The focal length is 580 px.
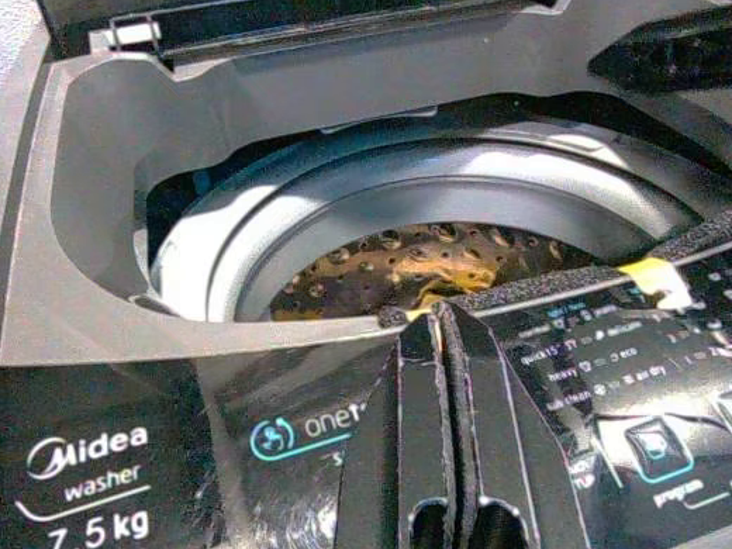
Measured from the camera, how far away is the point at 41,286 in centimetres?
20.1

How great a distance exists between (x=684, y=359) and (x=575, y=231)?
1.240 ft

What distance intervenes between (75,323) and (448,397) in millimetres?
146

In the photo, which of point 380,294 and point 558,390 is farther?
point 380,294

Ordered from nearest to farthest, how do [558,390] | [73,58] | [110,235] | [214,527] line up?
[214,527] < [558,390] < [110,235] < [73,58]

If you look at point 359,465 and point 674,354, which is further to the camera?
point 674,354

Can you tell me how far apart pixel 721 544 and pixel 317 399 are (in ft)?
0.36

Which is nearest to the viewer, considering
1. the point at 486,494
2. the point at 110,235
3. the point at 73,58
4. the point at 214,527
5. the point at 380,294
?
the point at 486,494

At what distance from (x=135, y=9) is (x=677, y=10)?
376 mm

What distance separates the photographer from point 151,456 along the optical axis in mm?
154

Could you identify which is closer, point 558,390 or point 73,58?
point 558,390

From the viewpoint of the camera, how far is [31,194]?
241mm

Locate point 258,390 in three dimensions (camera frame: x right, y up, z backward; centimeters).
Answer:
(-3.1, -3.3, -16.7)

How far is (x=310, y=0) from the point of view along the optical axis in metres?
0.39

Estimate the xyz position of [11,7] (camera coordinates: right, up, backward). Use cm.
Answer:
(-30.6, 23.1, -48.4)

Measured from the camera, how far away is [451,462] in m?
0.08

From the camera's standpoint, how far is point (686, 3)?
392 millimetres

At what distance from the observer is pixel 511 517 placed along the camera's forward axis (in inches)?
2.75

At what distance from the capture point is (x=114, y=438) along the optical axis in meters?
0.16

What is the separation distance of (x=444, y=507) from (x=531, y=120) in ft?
1.61

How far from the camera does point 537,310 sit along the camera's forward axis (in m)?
0.18

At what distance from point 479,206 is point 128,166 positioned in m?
0.33

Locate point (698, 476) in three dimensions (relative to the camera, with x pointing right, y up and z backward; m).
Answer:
(0.088, -0.054, -0.154)
